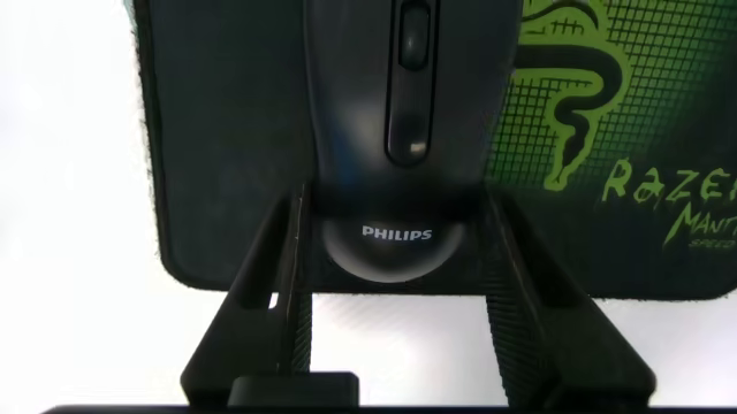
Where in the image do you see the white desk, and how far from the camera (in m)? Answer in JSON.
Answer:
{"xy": [69, 230], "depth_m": 0.144}

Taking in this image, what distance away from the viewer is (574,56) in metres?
0.136

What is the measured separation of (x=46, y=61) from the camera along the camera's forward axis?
0.122 metres

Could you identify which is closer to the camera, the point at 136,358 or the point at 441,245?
the point at 441,245

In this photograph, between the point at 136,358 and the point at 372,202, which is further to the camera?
the point at 136,358

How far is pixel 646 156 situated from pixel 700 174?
0.029 metres

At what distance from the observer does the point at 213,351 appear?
0.232 ft

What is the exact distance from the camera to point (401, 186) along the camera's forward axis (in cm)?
10.2

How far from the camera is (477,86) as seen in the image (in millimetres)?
94

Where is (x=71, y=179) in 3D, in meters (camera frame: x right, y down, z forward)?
(-0.107, -0.010, 0.137)

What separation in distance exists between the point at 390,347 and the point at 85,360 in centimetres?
14.0

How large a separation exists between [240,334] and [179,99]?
0.093 metres

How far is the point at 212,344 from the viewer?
0.072m

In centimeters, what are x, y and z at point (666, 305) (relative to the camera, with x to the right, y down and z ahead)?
(15.6, 5.1, 18.9)

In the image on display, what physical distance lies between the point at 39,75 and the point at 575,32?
0.610ft

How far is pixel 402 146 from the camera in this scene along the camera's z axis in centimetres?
9.7

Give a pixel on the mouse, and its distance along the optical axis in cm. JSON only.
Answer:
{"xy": [392, 127], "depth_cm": 9.5}

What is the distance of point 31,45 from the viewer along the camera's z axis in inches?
4.71

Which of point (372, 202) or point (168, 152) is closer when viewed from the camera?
point (372, 202)
